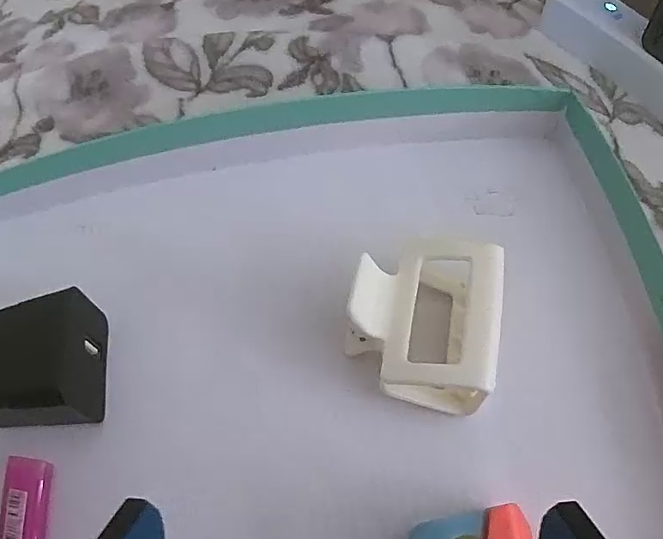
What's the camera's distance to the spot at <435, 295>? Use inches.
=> I'd say 6.4 in.
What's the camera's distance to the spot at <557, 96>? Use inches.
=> I'd say 8.3 in.
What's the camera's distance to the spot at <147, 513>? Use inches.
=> I'd say 3.7 in.
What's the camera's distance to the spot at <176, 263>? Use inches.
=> I'd say 7.9 in.
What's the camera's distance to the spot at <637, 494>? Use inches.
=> I'd say 5.9 in.
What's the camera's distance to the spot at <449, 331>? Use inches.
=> I'd say 6.2 in.
